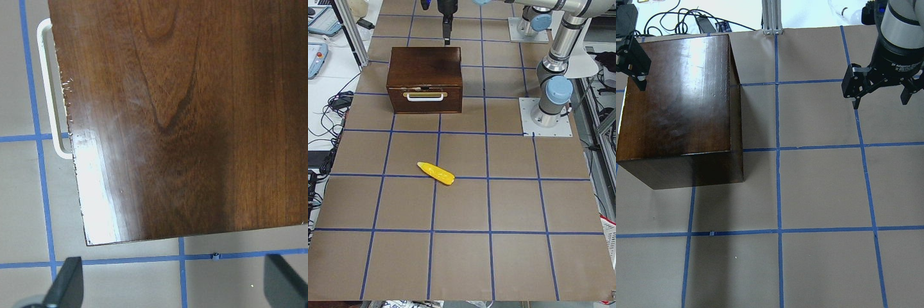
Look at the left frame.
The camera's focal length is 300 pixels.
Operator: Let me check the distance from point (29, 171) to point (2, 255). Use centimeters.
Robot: 17.3 centimeters
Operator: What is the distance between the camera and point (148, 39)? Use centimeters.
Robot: 29.4 centimeters
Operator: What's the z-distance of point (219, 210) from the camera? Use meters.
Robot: 0.311 meters
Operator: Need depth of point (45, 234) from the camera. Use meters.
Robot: 0.547 meters
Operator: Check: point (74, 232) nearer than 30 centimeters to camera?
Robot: no
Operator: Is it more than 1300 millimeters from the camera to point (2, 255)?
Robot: no
